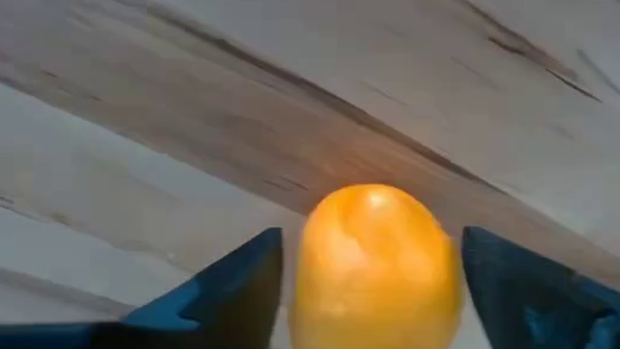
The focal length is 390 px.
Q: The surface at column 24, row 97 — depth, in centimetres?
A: 11.3
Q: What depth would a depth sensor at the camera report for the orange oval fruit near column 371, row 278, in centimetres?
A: 9.4
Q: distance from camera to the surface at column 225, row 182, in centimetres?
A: 12.6
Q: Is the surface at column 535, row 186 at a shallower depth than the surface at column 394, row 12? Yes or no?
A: no
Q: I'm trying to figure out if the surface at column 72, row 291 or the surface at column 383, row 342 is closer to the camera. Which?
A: surface at column 383, row 342
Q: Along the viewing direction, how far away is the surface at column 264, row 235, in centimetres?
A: 9.9
